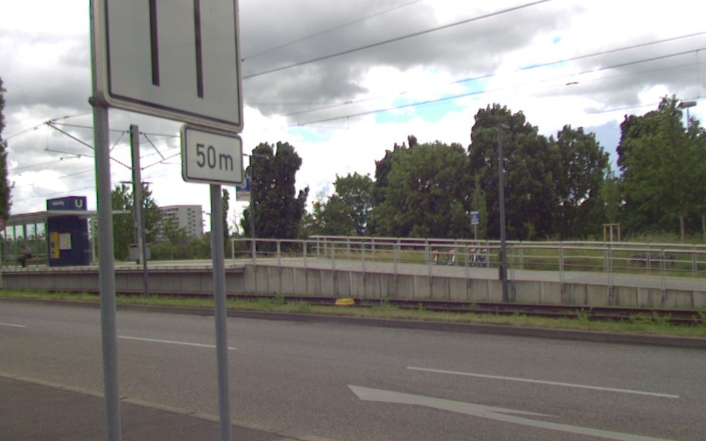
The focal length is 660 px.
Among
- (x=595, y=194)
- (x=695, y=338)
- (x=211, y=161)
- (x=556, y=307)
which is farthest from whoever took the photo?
(x=595, y=194)

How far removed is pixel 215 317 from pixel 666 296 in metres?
10.5

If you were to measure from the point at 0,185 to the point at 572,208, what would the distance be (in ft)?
116

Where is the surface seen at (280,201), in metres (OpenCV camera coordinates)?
(-6.29, -1.60, 57.44)

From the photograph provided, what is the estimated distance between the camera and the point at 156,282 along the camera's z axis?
27.1m

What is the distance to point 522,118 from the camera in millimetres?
46796

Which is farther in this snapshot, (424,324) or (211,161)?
(424,324)

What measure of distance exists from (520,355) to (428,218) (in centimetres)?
3423

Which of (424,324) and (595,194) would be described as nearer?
(424,324)

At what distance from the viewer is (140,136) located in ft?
103

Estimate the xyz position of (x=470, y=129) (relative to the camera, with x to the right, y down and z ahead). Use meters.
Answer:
(8.12, -6.11, 46.39)

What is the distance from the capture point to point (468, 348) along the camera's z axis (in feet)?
31.5

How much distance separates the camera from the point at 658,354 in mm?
8600

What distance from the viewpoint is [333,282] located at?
21624 millimetres

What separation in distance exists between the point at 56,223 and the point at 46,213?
1197 millimetres

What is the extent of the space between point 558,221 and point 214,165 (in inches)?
1791

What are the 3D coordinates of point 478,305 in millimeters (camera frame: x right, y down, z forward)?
(3141, 2082, 16655)

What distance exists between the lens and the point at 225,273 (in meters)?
23.7

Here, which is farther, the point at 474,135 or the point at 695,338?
the point at 474,135

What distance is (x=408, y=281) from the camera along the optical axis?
1992cm

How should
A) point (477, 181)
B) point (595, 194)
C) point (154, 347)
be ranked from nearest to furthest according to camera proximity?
point (154, 347) < point (477, 181) < point (595, 194)

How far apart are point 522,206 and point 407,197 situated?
728 cm

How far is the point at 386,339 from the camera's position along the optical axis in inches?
420
